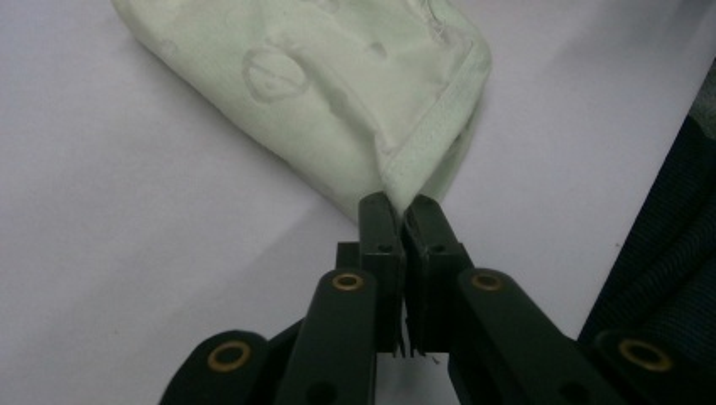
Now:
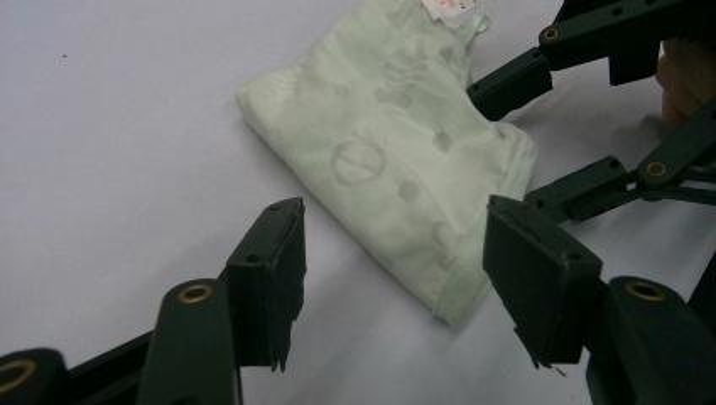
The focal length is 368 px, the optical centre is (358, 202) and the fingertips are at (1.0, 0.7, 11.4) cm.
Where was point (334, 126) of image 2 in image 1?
[241, 29]
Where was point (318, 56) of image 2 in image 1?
out of view
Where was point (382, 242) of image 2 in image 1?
[315, 164]
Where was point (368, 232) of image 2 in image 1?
[299, 154]
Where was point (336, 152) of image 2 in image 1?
[247, 60]
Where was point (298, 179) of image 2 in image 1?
[205, 100]
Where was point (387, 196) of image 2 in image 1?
[316, 112]
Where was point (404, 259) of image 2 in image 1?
[340, 180]
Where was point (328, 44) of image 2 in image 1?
out of view
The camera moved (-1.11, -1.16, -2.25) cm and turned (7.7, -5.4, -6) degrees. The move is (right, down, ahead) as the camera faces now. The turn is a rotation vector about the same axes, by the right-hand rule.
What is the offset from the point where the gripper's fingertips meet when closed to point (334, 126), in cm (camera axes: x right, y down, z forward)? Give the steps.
Match in image 1: (241, 29)
Lens distortion: small
With the camera's turn undone = (241, 29) rotated by (-7.7, 5.4, 6) degrees = (298, 81)
Shift in y = 81 − 126 = -45 px
Pixels from centre = 81 − 202 = -121 px
Depth = (focal length × move down − pixels from centre × move ahead) ÷ shift = (368 × (-1.16) − (-121) × (-2.25)) ÷ (-45) = (-426.88 − 272.25) ÷ (-45) = -699.13 ÷ (-45) = 15.5 cm
Right of the camera = (x − centre x) × depth ÷ focal length = (334 − 358) × 15.5 ÷ 368 = -1.0 cm
Down from the camera = (y − centre y) × depth ÷ focal length = (126 − 202) × 15.5 ÷ 368 = -3.2 cm
From the fingertips = (right, down, depth) − fingertips = (-1.0, -3.2, 15.5) − (1.0, 0.7, 11.4) = (-2.0, -3.9, 4.1) cm
Between the fingers? no
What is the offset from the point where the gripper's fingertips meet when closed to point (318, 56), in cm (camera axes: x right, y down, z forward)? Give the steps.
Match in image 1: out of view, so can't triangulate
Depth by eye ≈ 16.3 cm
Right of the camera = (x − centre x) × depth ÷ focal length = (318 − 358) × 16.3 ÷ 368 = -1.8 cm
Down from the camera = (y − centre y) × depth ÷ focal length = (56 − 202) × 16.3 ÷ 368 = -6.5 cm
From the fingertips = (right, down, depth) − fingertips = (-1.8, -6.5, 16.3) − (1.0, 0.7, 11.4) = (-2.8, -7.2, 4.9) cm
Between the fingers? no
